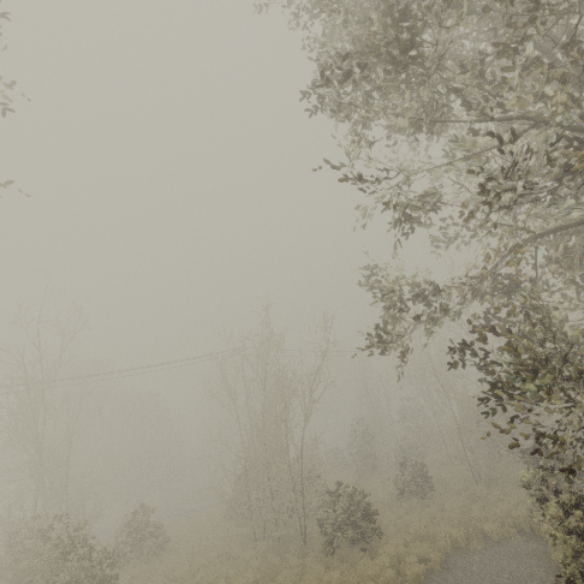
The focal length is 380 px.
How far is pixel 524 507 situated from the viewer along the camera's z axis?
16369 mm

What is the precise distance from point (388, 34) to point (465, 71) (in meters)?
1.45

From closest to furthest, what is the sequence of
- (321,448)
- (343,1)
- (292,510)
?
(343,1), (292,510), (321,448)

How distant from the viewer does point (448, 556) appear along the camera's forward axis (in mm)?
14492

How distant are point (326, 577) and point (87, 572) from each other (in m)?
9.07

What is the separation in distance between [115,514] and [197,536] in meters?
25.1

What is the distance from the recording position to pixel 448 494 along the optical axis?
2060 centimetres

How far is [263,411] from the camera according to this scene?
67.0 ft

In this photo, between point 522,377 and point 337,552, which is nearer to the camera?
point 522,377

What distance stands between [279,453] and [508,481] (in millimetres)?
11769

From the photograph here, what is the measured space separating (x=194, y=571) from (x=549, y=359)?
59.7ft

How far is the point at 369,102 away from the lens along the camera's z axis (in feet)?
23.3

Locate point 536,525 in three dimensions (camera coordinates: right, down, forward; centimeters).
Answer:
(876, 824, 1446)

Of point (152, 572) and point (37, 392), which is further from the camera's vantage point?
point (37, 392)

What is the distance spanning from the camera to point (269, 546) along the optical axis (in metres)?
18.5

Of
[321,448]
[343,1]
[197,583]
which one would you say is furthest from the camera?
[321,448]

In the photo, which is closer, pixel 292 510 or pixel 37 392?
pixel 292 510

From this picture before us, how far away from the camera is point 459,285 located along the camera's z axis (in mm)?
9234
